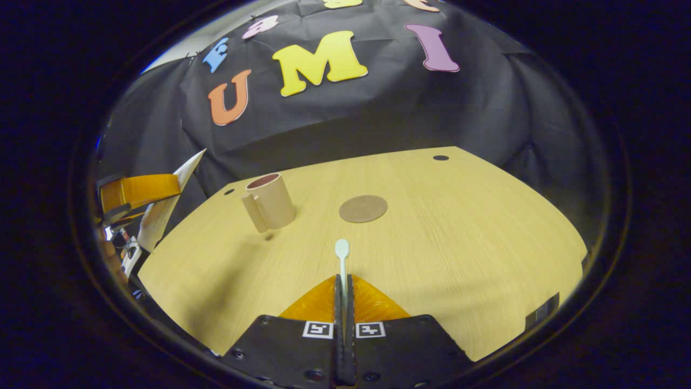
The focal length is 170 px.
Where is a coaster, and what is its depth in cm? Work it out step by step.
Position in the image: (362, 208)
Edges: (339, 211), (387, 207)
Size in pixels = √((387 - 339)² + (211 - 207)²) = 48 px
Physical size ≈ 8.8 cm
Depth = focal length × physical size / size in pixels = 170 × 8.8 / 48 = 31.2 cm
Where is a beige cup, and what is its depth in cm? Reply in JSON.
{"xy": [269, 202], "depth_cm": 28.1}
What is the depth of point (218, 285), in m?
0.179
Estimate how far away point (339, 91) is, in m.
0.511
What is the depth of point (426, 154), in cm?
53.0
